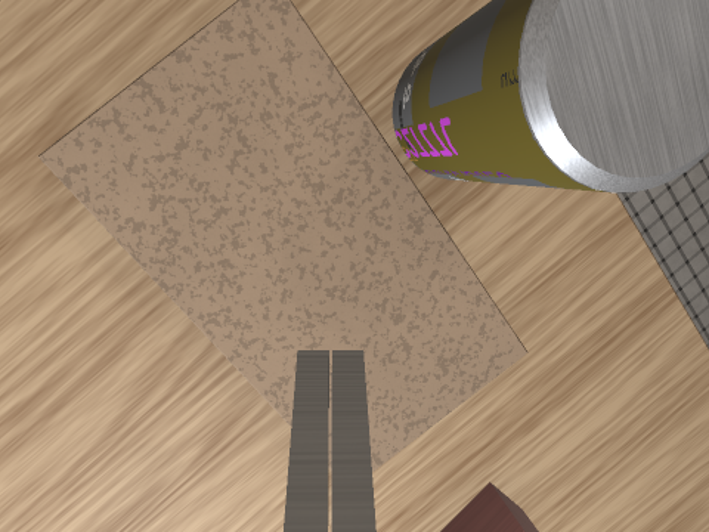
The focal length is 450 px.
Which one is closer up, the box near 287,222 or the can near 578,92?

can

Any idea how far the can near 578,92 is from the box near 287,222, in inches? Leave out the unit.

5.0

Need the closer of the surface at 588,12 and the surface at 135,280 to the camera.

surface at 588,12

